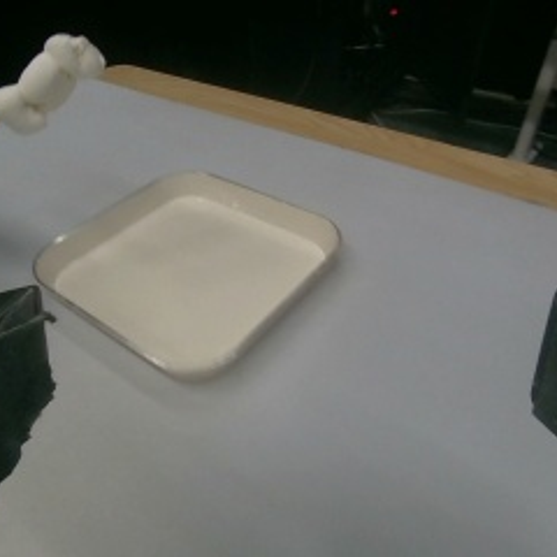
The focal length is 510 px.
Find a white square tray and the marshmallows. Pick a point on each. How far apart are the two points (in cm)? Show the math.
White square tray: pixel (193, 272), depth ≈ 31.6 cm
Marshmallows: pixel (42, 80), depth ≈ 24.5 cm
Gap in the image plane ≈ 11.5 cm
Depth gap = 31.6 - 24.5 = 7.1 cm
Straight-line distance = √(gap in the image plane² + depth gap²) = √(11.5² + 7.1²) = 13.5 cm
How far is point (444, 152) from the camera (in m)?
0.460
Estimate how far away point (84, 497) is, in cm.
21.2
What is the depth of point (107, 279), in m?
0.316
